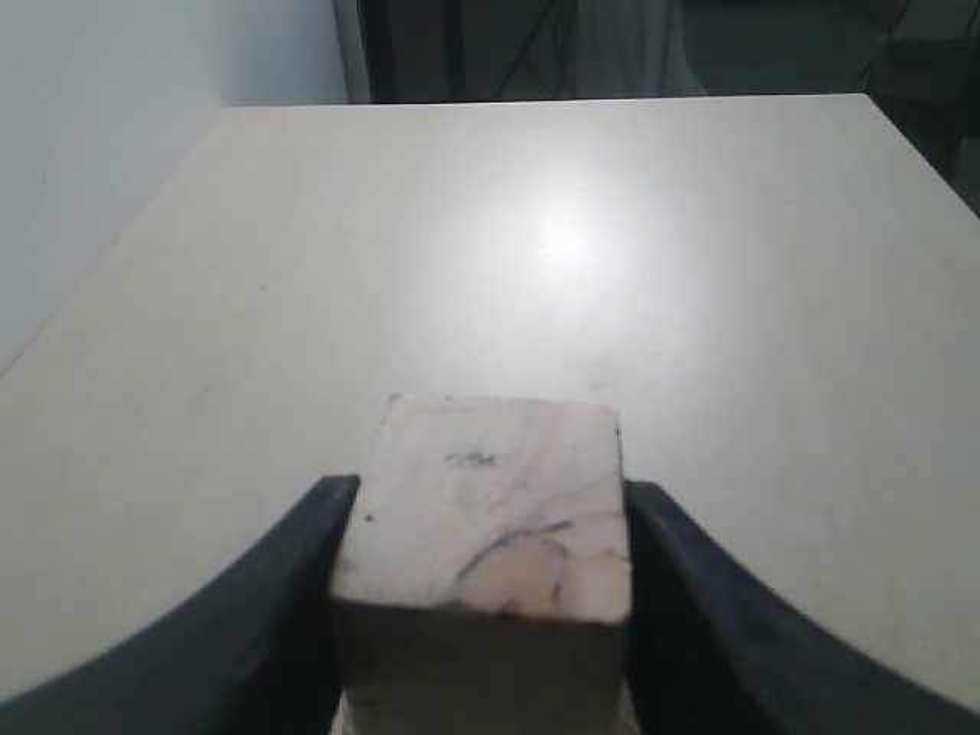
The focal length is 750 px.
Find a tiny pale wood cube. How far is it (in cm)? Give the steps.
Pixel: (481, 582)
Opposite edges: (336, 565), (628, 565)
Apparent span = 628 − 336 = 292 px
Real span ≈ 3.6 cm
Distance = focal length × real span ÷ apparent span = 750 × 3.6 ÷ 292 = 9.2 cm
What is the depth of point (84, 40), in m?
0.581
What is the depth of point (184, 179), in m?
0.708
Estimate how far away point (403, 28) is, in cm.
236.7
